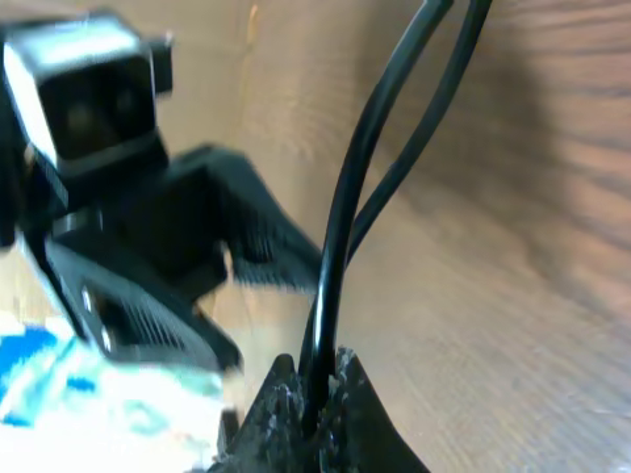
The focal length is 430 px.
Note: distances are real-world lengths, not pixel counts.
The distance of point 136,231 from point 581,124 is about 6.7 in.
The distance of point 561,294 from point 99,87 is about 6.8 in.
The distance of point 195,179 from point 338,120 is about 6.9 in.
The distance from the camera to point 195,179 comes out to 7.5 in.
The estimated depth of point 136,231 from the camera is 7.0 in.
